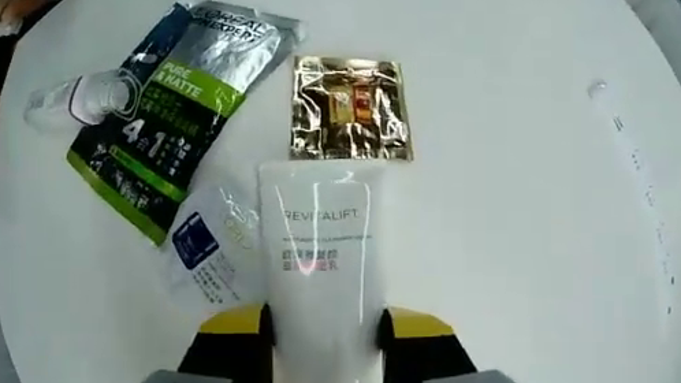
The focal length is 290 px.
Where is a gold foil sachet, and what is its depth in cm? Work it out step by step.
Location: (352, 106)
Opposite edges: (292, 107), (405, 108)
Apparent size = √((405 - 292)² + (108 - 107)²) = 113 px
True size ≈ 6.3 cm
Distance = focal length × true size / apparent size = 290 × 6.3 / 113 = 16.2 cm
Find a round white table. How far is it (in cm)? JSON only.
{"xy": [524, 101], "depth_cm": 16.0}
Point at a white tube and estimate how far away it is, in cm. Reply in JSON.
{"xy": [322, 266], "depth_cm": 11.4}
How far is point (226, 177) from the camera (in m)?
0.139
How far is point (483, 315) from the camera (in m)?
0.122
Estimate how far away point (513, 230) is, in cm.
13.5
